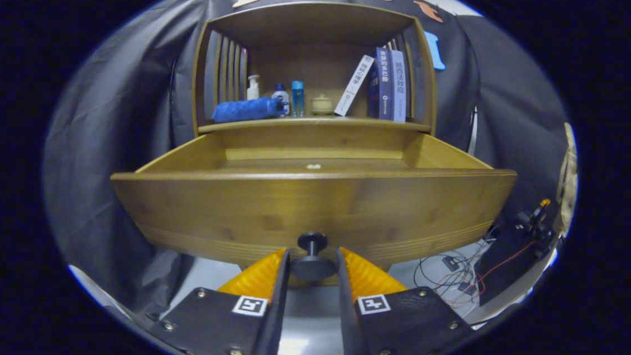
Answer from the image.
Question: Is it the case that the surface at (182, 95) lies farther from the camera than the surface at (257, 220)?
Answer: Yep.

Question: Could you estimate how far the pulled-out drawer located at (310, 210) is from the camera? No need to be exact.
Answer: 151 millimeters.

Question: Which of the surface at (223, 58) and the surface at (204, 226) is at the greater distance from the camera?
Answer: The surface at (223, 58).

